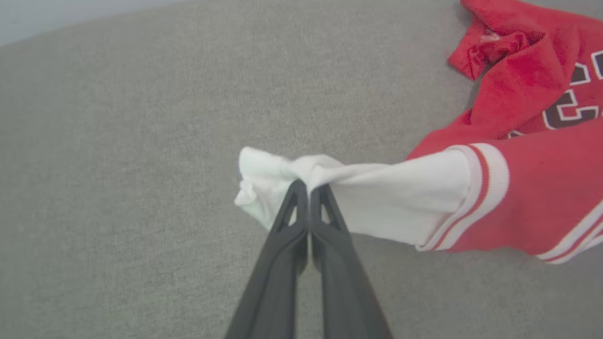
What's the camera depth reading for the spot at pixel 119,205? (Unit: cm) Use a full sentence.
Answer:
From the lens, the spot at pixel 119,205 is about 22.5 centimetres away.
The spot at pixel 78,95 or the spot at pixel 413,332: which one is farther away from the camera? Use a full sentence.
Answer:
Looking at the spot at pixel 78,95 and the spot at pixel 413,332, the one further back is the spot at pixel 78,95.
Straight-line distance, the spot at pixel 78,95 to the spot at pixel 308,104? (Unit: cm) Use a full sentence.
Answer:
The estimated distance from the spot at pixel 308,104 to the spot at pixel 78,95 is 22.9 centimetres.
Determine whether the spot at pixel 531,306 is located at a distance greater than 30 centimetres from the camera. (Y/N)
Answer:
N
